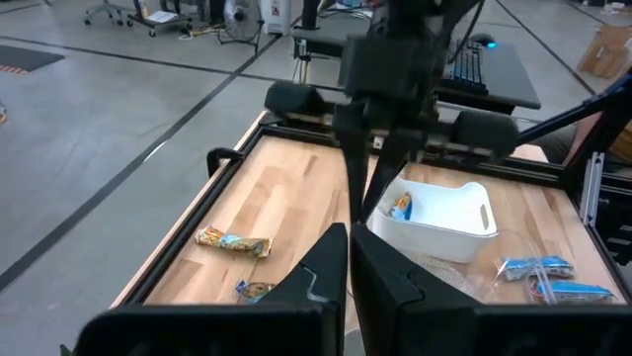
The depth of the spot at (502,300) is 19.6 inches.
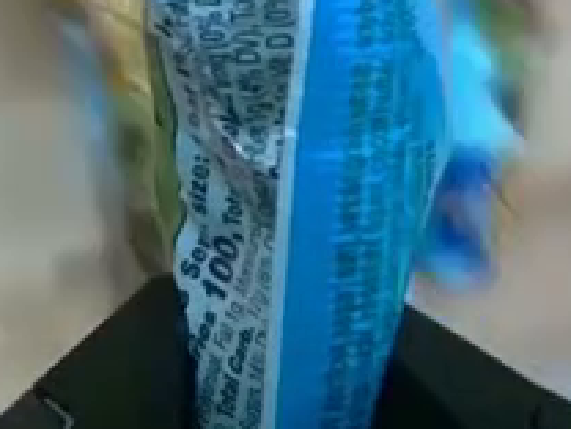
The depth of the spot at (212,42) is 2.9 inches.
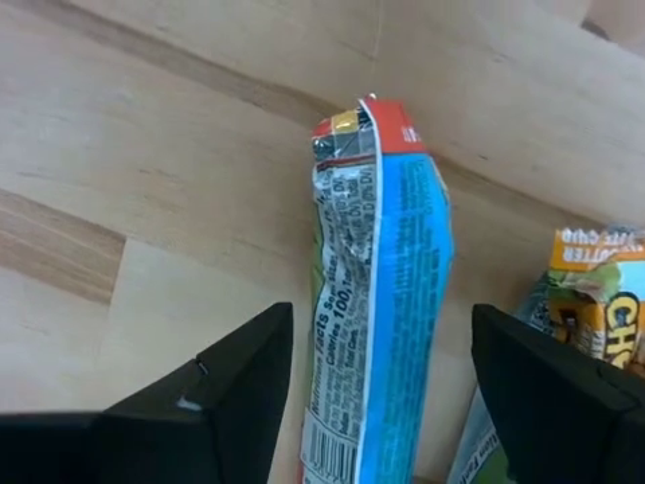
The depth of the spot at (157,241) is 4.6 inches.
